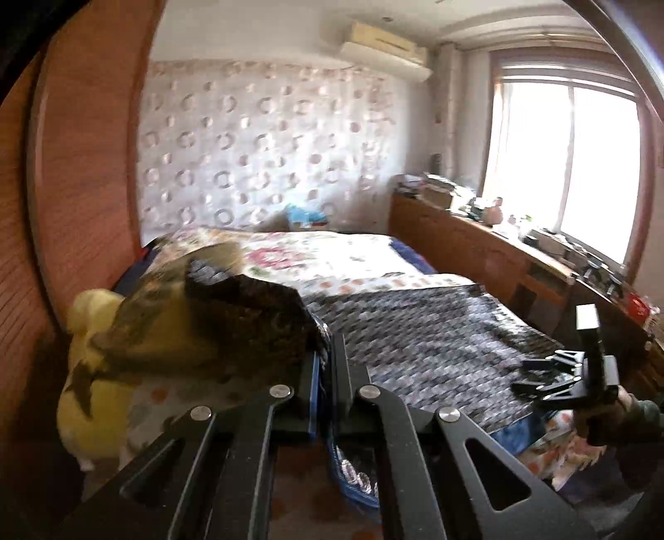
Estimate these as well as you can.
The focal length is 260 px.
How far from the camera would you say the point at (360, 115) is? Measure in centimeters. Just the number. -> 182.7
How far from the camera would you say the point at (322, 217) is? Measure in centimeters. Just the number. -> 200.5
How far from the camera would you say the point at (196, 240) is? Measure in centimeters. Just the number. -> 116.2
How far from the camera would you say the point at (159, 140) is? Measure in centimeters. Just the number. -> 145.0
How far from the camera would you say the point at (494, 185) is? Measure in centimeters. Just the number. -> 169.9
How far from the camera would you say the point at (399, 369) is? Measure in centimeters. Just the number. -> 29.4
